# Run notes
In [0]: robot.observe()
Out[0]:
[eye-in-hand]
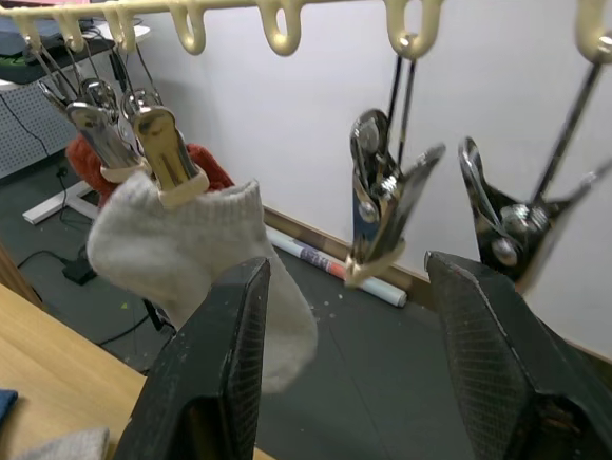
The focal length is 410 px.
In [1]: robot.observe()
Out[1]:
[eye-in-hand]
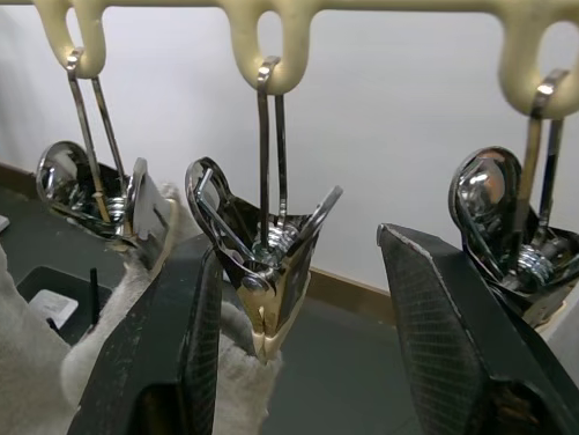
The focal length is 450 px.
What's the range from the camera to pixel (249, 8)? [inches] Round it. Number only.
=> 4
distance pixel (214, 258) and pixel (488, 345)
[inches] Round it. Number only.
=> 2
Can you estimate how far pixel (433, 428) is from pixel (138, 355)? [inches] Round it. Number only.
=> 2
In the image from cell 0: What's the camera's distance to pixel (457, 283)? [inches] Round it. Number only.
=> 3
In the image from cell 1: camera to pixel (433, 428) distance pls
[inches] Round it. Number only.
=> 3
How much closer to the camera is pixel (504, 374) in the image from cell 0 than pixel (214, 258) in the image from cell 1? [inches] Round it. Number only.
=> 1
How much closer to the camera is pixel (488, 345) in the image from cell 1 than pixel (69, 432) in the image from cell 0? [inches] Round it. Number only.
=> 9
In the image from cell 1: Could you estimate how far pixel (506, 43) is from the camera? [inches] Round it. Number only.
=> 3
